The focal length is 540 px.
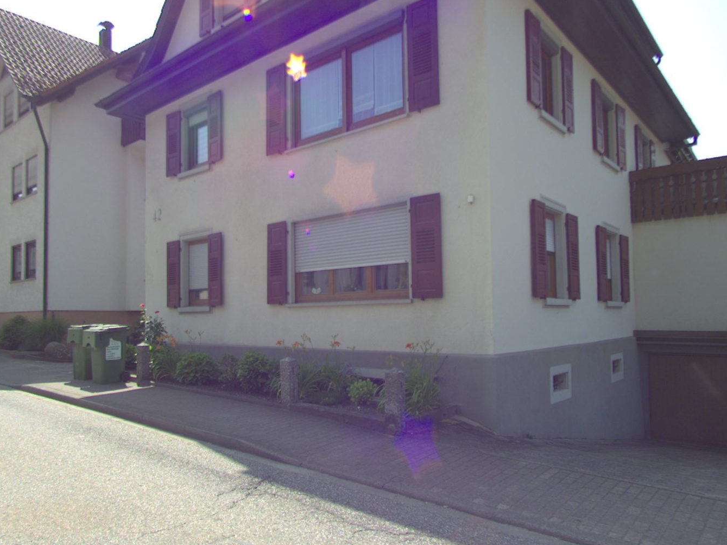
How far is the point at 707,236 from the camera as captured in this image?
13.0 meters

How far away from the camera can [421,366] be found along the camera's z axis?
7.02 metres

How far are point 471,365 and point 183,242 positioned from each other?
742 centimetres

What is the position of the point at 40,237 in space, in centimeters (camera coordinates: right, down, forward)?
(-1055, -112, 1693)

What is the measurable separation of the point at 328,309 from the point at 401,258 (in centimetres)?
159

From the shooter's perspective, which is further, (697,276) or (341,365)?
(697,276)

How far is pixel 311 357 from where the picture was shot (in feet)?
30.5

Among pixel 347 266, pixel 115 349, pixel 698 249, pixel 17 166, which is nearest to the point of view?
pixel 347 266

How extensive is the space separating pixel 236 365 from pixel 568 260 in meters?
6.45

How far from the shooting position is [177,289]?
11936mm

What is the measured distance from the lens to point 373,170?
876 centimetres

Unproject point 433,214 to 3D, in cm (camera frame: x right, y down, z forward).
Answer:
(100, -82, 799)

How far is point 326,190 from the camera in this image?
934 cm

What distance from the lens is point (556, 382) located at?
891 cm

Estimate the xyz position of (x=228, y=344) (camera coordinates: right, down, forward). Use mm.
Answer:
(-2752, 1436, 10783)

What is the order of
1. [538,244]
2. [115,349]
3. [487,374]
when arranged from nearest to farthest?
[487,374] < [538,244] < [115,349]

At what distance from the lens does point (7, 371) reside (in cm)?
1192

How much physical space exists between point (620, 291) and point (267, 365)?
27.6 feet

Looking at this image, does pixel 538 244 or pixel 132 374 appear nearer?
pixel 538 244

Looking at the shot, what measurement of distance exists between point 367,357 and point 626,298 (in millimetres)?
7116

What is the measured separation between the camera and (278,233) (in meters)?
9.99

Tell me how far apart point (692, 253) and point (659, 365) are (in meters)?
2.65
